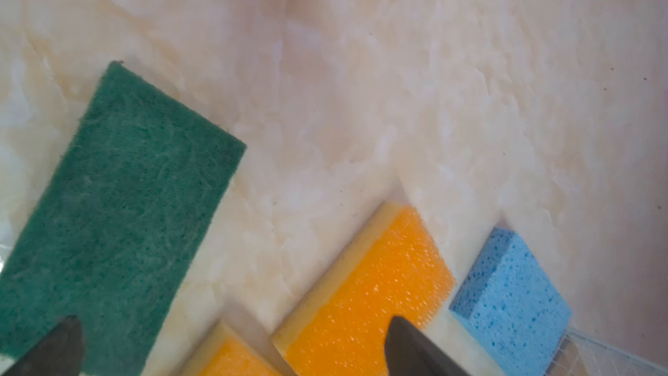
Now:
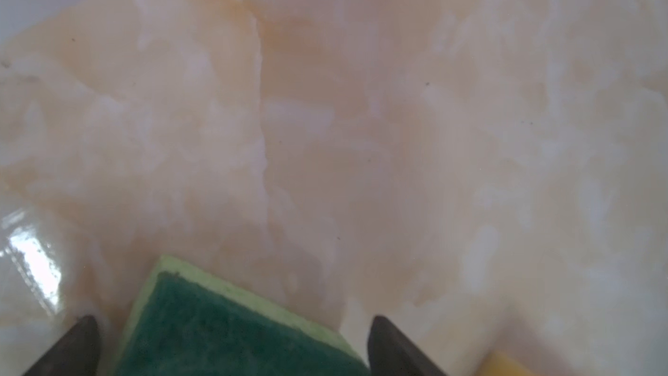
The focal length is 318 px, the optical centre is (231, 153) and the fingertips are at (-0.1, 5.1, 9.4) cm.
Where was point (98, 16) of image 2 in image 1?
out of view
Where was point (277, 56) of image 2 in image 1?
out of view
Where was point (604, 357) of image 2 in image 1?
[440, 218]
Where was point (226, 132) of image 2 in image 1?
[263, 31]
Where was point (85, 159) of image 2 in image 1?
[184, 26]
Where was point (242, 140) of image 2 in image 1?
[271, 39]
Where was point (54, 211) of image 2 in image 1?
[160, 51]
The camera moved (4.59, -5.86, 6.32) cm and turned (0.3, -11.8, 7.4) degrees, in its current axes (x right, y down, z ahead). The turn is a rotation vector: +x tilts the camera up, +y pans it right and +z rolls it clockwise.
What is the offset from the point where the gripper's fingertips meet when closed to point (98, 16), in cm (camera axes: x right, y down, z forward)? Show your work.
Same point in image 1: out of view, so can't triangulate
Depth by eye ~ 9.6 cm
Right of the camera ~ -4.0 cm
Down from the camera ~ -3.9 cm
Offset = (right, down, depth) - fingertips = (-4.0, -3.9, 9.6) - (-0.1, 5.1, 9.4) = (-3.9, -9.0, 0.2) cm
Between the fingers? no
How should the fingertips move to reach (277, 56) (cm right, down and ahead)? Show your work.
Same point in image 1: out of view, so can't triangulate
Depth by eye ~ 10.5 cm
Right of the camera ~ 1.5 cm
Down from the camera ~ -3.0 cm
Offset = (right, down, depth) - fingertips = (1.5, -3.0, 10.5) - (-0.1, 5.1, 9.4) = (1.6, -8.1, 1.1) cm
Between the fingers? no
